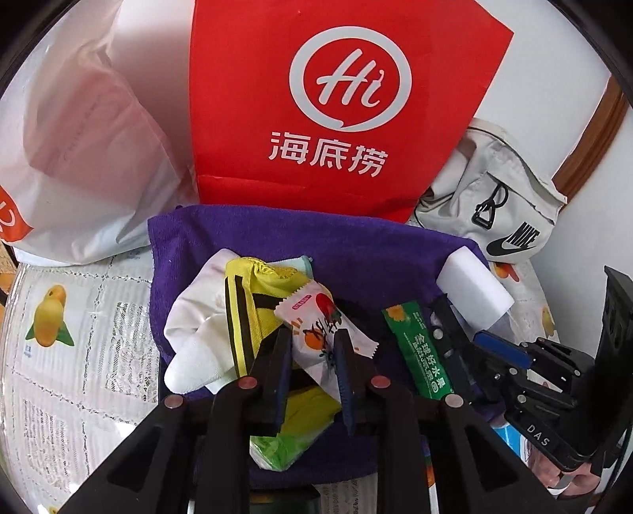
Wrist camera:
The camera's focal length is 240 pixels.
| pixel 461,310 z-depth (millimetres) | 220 |
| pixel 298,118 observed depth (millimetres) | 149 |
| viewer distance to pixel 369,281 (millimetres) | 230 |
